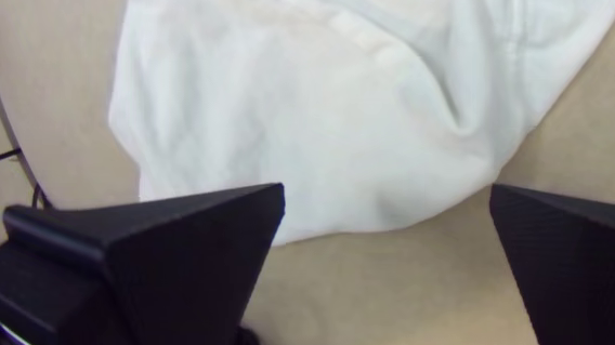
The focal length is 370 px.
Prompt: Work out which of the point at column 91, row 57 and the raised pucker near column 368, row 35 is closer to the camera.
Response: the raised pucker near column 368, row 35

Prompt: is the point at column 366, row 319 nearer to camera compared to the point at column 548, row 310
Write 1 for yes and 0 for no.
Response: 0

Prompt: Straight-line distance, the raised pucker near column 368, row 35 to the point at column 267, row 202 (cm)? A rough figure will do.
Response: 8 cm

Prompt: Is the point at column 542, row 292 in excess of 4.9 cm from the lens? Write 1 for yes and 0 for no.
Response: 1

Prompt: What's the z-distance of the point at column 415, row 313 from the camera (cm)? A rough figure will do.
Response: 19 cm

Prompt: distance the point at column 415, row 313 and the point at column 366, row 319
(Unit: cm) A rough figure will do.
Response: 3 cm

